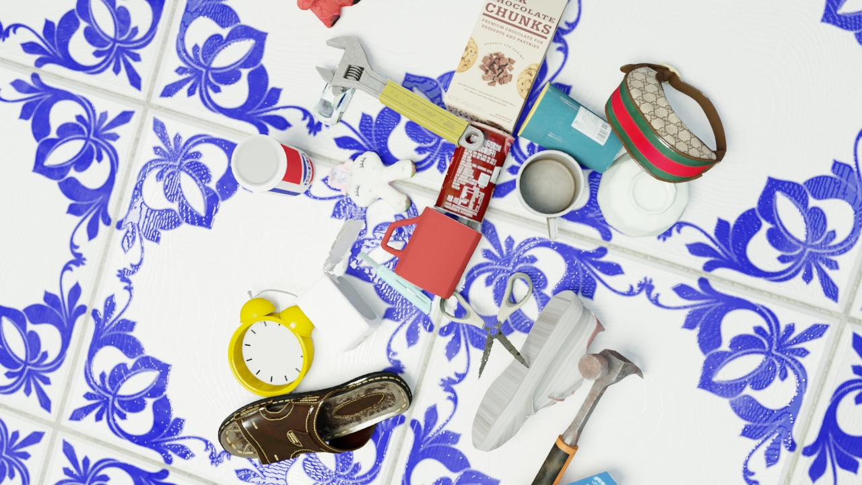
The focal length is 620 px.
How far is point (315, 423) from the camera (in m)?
0.79
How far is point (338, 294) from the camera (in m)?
0.77
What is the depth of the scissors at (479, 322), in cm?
80.7
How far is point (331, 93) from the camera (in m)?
0.84
